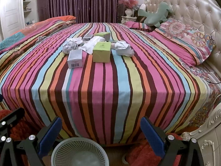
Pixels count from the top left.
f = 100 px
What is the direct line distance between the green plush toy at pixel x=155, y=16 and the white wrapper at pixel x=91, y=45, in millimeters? 946 millimeters
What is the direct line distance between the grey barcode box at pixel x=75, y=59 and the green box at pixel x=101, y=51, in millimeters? 86 millimeters
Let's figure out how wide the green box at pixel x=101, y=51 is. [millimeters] 57 millimeters
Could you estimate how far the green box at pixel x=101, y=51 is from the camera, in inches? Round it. 11 inches
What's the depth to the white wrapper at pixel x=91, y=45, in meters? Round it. 0.37 meters
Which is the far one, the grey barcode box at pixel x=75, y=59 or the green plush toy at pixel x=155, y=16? the green plush toy
